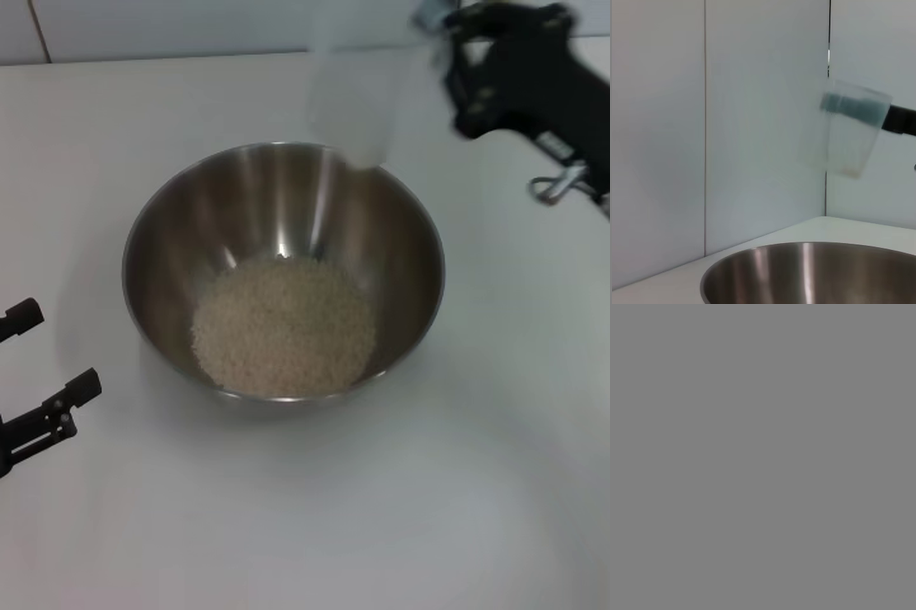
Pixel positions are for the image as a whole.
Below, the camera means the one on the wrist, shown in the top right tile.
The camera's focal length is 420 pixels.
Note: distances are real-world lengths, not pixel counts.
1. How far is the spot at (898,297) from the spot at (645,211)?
13.5 inches
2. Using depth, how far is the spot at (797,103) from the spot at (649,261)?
17.5 inches
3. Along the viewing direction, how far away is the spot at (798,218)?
35.2 inches
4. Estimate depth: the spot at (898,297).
15.2 inches
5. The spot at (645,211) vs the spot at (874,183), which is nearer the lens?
the spot at (645,211)
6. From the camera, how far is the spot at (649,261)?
22.8 inches
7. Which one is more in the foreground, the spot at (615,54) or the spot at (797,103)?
the spot at (615,54)
